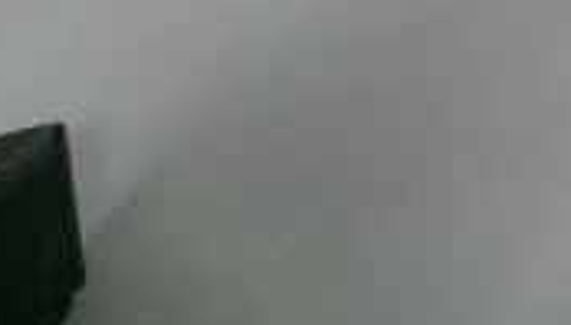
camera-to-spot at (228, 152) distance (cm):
10.8
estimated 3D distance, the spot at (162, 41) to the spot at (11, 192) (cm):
4.8
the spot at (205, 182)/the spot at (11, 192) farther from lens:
spot at (205, 182)
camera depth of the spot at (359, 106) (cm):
10.9
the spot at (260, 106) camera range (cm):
11.0
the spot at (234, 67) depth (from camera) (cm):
11.3
